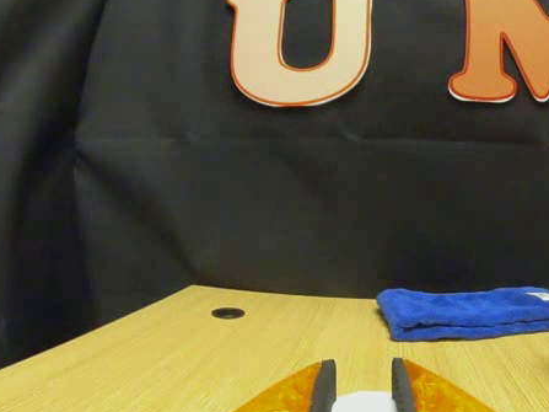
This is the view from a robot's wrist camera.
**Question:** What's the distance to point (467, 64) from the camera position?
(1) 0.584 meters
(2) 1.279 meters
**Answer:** 1

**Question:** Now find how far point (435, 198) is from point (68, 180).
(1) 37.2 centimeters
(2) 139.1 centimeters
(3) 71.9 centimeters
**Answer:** 3

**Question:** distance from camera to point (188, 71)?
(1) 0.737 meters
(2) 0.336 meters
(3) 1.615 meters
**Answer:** 1

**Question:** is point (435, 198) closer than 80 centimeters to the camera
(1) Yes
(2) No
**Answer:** 1

